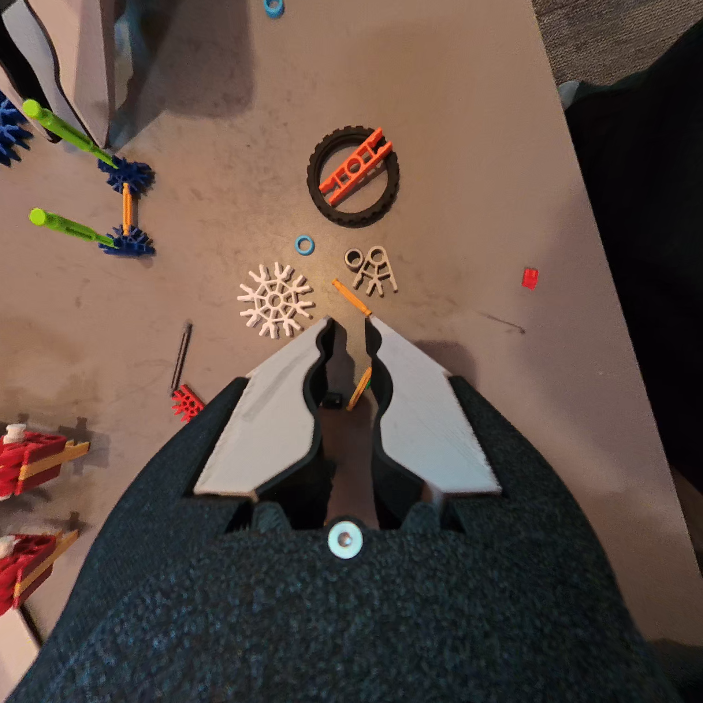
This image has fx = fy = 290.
the spot at (566, 11) compared to the spot at (194, 398), nearer: The spot at (194, 398).
depth at the spot at (12, 635): 0.172 meters.
the spot at (554, 278) depth (from camera): 0.147 meters.
the spot at (477, 579) distance from lens: 0.047 meters.
sensor-to-spot at (567, 251) distance: 0.146 meters.
the spot at (81, 448) camera depth: 0.158 meters.
